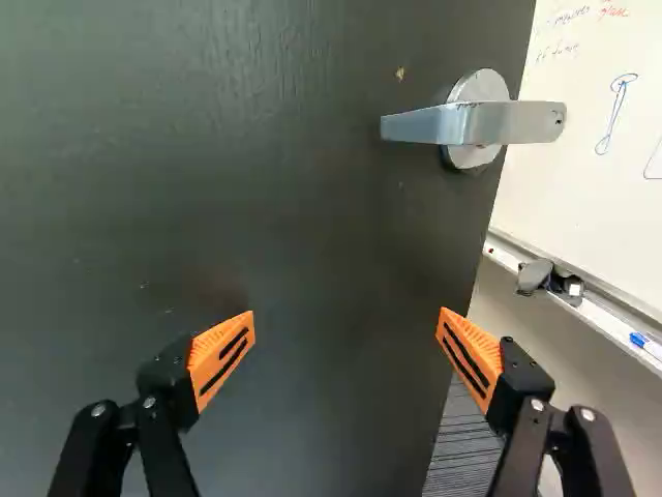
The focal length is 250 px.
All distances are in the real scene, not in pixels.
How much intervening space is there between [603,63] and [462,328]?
0.72 m

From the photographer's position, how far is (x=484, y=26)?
0.615ft

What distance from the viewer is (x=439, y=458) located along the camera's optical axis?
0.86 meters

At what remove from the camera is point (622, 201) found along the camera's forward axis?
47.2 centimetres

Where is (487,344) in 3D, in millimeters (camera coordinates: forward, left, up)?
(136, -82, -47)

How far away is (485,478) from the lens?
2.609 ft

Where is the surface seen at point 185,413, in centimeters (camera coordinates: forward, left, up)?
(11.4, 7.2, -7.2)

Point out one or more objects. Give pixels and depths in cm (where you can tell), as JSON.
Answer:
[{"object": "whiteboard", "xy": [590, 176], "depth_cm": 52.9}, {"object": "door", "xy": [218, 198]}, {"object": "metal lever handle", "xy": [476, 124]}]

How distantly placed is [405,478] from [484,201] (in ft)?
1.62

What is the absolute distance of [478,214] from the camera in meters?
0.27

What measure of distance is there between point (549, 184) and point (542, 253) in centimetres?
17.7

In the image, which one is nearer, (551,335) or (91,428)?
(91,428)

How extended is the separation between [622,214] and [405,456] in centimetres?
61.7

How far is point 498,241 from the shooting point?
2.679ft

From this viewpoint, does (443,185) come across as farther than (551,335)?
No

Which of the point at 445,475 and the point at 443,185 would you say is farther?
the point at 445,475

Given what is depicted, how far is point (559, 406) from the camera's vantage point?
2.393 ft

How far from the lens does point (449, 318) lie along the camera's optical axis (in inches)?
6.50
